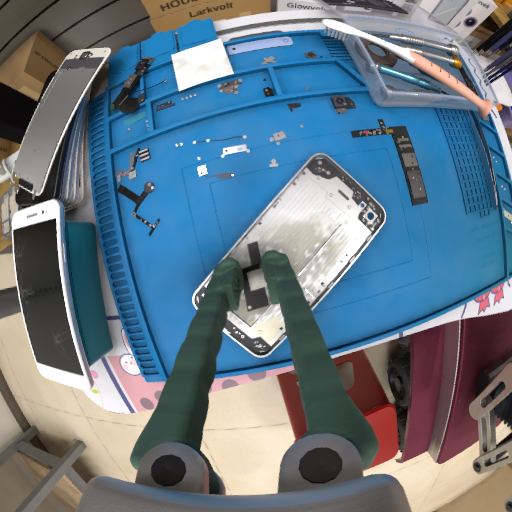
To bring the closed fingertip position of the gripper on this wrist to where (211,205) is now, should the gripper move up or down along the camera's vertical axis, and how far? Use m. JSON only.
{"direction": "up", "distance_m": 0.050}

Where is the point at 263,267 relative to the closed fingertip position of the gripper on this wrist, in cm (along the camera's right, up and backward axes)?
(0.8, 0.3, 0.7)

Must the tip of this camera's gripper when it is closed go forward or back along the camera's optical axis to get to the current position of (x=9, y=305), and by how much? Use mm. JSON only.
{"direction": "forward", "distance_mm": 137}

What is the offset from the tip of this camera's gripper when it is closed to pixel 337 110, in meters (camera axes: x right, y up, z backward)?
(0.071, 0.134, 0.003)

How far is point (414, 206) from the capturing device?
175 mm

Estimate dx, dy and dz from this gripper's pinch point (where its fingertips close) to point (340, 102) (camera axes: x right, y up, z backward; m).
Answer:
(0.073, 0.139, 0.007)

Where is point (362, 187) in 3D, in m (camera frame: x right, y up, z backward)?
(0.083, 0.053, -0.170)

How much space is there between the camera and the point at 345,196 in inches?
6.95

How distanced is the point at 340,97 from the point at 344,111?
0.52 inches

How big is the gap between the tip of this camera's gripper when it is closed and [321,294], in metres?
0.057

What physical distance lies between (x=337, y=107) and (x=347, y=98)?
17mm

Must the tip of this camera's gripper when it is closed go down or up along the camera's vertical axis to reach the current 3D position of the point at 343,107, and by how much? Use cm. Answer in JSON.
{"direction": "up", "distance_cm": 13.7}

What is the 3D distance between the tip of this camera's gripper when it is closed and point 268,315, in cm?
4.0

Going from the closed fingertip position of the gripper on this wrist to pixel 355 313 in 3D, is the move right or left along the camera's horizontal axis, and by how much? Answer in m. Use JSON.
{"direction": "right", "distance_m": 0.085}

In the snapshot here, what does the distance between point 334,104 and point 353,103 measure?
0.020m

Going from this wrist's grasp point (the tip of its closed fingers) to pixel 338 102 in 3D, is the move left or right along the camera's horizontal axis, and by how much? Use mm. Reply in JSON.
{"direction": "right", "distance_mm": 71}

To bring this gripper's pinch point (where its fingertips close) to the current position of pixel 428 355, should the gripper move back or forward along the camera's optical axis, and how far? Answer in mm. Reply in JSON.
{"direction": "forward", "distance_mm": 265}

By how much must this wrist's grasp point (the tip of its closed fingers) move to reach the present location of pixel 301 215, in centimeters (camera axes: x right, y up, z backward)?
(3.7, 4.2, -0.6)

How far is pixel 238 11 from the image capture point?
1.017 ft

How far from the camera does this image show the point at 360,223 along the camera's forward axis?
0.583 ft
